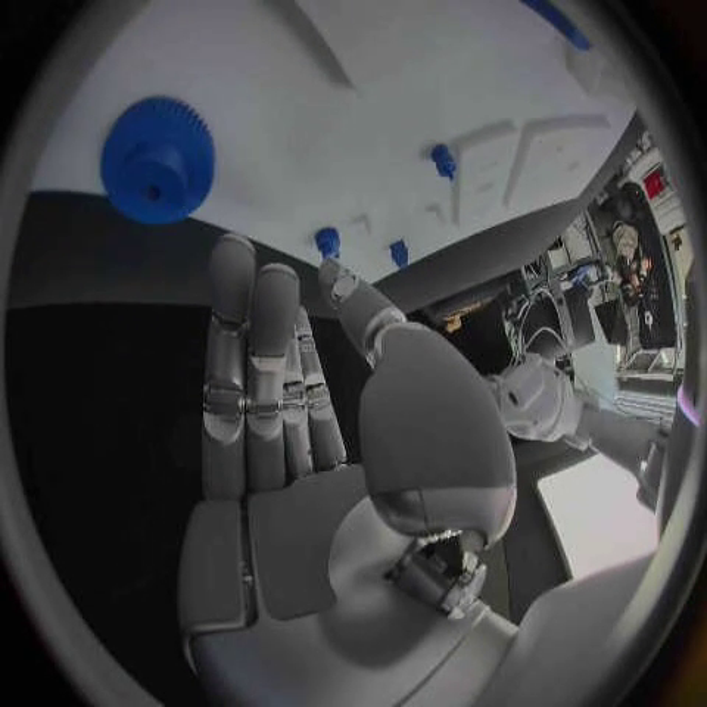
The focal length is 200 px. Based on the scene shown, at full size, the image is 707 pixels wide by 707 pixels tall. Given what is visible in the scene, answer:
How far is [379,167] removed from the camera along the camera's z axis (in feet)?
0.37

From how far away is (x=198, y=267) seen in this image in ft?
0.48

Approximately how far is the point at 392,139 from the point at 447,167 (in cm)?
4.0

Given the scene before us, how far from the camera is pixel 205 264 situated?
5.86 inches

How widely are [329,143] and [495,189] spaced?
16.7cm

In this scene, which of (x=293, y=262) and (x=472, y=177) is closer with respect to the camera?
(x=472, y=177)

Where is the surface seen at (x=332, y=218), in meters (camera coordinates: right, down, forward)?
(-0.013, -0.090, 0.150)

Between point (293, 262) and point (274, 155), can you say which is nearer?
point (274, 155)

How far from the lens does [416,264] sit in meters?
0.30

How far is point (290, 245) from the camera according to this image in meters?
0.16

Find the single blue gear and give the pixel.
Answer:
[156, 158]

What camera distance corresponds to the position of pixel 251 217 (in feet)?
0.39

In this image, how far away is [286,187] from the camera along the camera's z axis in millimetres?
108

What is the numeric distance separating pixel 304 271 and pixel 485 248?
0.32 metres

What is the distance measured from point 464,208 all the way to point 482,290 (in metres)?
1.36

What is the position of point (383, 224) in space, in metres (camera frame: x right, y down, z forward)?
(0.035, -0.101, 0.176)

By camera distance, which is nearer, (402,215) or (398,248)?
(402,215)

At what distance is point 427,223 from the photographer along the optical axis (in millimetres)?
190
